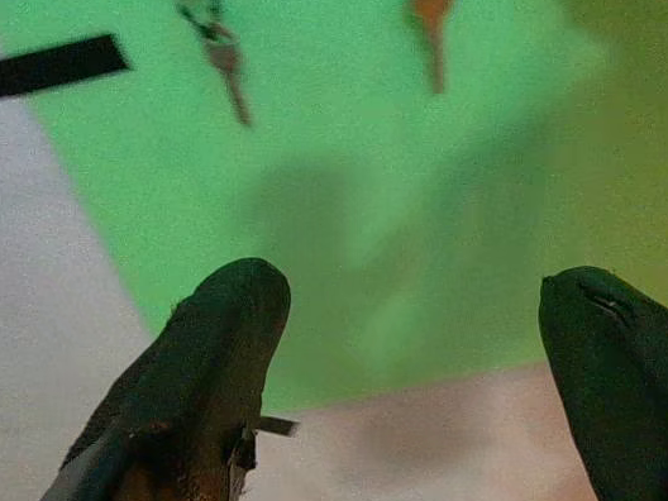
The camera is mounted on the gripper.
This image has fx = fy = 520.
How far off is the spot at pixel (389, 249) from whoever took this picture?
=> 284 millimeters.
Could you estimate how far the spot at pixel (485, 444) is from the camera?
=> 399 millimeters.
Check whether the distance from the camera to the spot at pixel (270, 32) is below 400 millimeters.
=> Yes.
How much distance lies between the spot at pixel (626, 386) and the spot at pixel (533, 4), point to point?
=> 207 millimeters.
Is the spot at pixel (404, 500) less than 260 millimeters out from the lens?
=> No.
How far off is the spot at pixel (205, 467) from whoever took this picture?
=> 68 millimeters.
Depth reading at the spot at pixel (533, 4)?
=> 223 millimeters.
